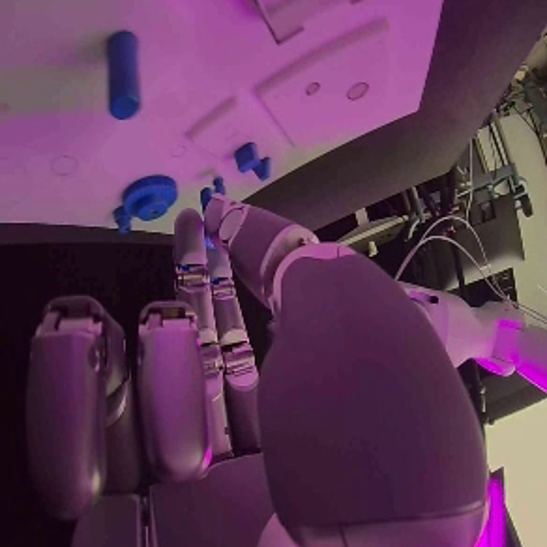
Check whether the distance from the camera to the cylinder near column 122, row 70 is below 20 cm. Yes.
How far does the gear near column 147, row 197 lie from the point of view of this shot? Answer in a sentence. It's 25.3 cm away.
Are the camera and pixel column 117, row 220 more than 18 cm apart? Yes.
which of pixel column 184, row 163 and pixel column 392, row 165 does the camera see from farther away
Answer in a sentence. Pixel column 392, row 165 is further away.
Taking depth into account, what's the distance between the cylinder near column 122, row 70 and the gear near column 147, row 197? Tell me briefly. Estimated: 17.0 cm.
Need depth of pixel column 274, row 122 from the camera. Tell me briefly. About 23.5 cm from the camera.
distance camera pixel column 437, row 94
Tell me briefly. 25.8 cm or so.
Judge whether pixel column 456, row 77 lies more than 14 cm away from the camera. Yes.
